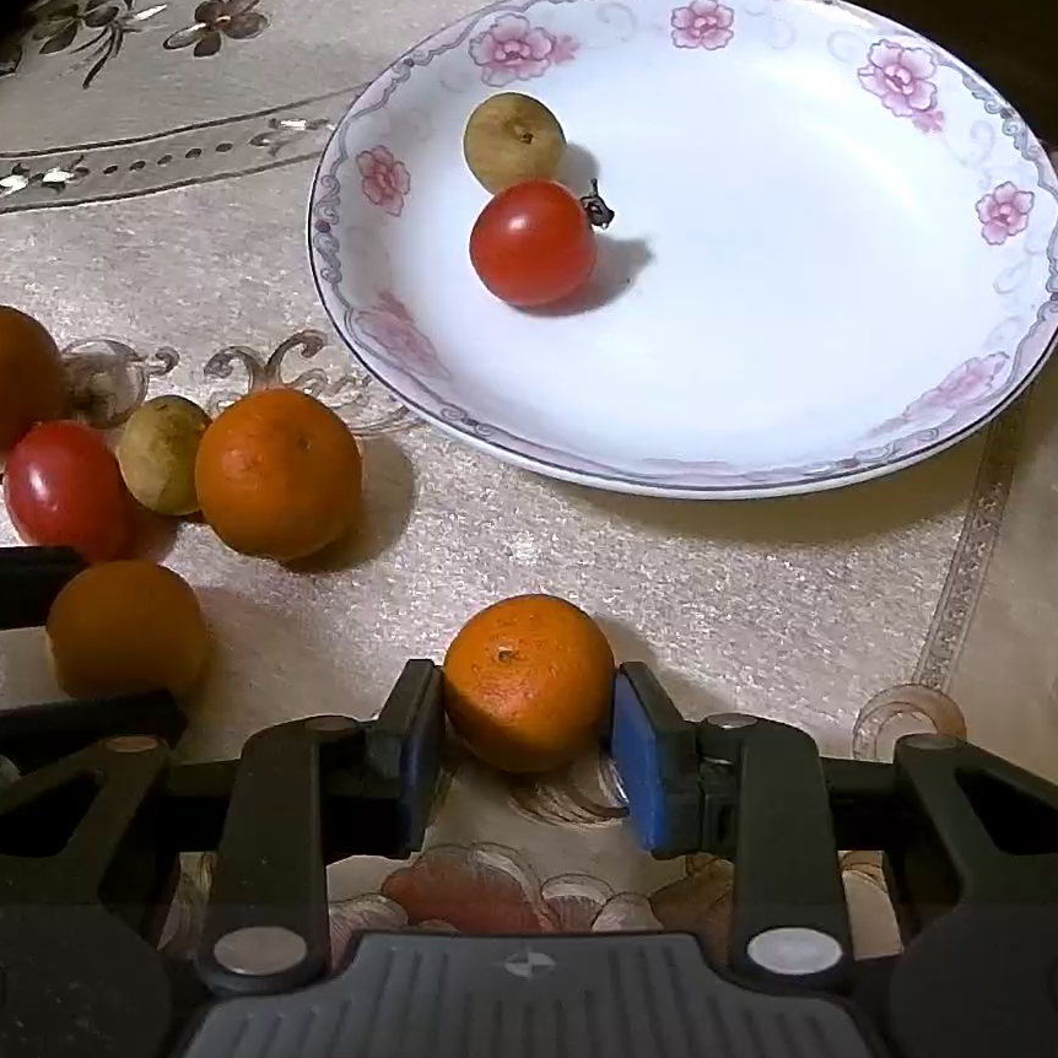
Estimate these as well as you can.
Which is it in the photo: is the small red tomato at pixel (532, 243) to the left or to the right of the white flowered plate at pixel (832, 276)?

left

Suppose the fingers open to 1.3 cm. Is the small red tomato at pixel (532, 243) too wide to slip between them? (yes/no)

Yes

